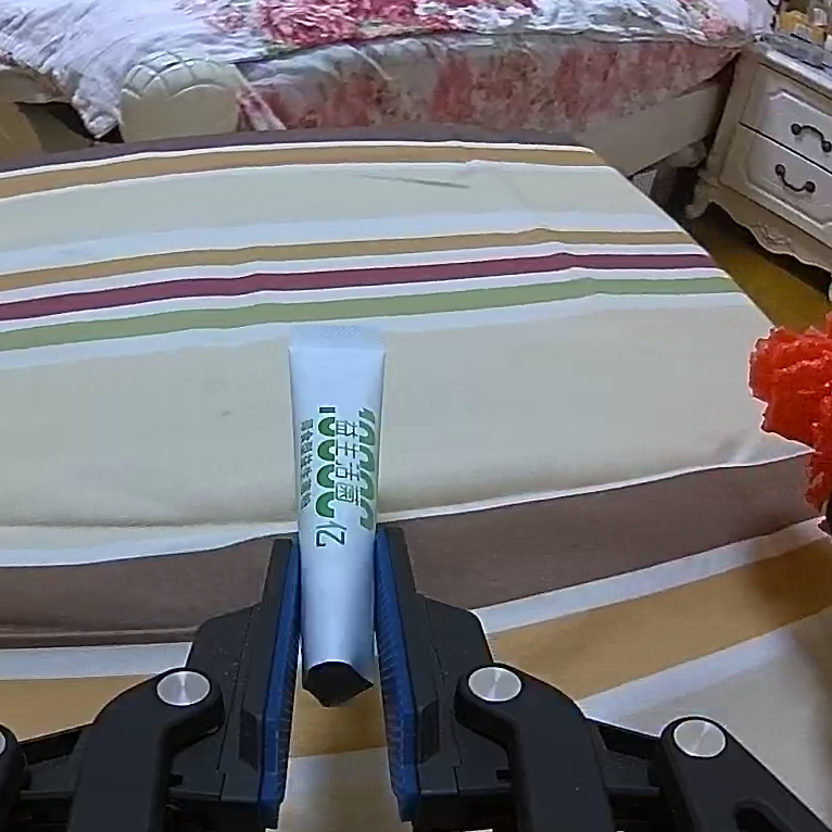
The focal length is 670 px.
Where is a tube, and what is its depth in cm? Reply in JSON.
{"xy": [336, 363], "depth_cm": 15.6}
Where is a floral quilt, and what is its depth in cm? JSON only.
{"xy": [354, 0], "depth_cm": 62.6}
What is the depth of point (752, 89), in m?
1.37
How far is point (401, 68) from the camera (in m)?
0.64
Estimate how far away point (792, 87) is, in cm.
127.8
